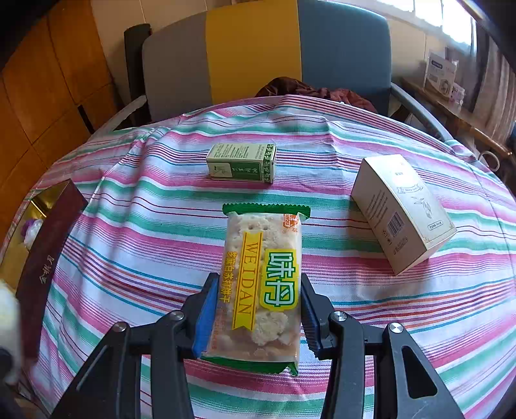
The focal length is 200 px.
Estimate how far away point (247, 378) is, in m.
0.10
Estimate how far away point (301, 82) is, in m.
0.43
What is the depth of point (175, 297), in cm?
14.2
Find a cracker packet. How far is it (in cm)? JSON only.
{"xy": [257, 326], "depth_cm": 9.2}
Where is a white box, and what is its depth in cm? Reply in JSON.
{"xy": [409, 223], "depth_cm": 11.1}
